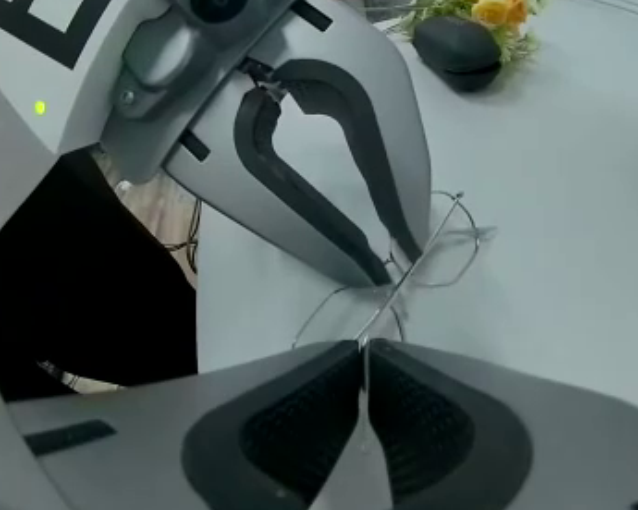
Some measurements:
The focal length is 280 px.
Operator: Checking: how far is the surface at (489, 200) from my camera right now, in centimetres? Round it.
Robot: ~16 centimetres.
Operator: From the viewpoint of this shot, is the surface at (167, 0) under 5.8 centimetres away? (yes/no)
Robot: No.
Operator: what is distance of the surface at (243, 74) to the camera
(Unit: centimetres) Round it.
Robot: ~10 centimetres.
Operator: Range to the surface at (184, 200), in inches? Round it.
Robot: ~75 inches.
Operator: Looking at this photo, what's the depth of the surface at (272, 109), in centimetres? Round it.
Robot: ~12 centimetres.
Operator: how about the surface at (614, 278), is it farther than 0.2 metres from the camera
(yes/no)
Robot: No.
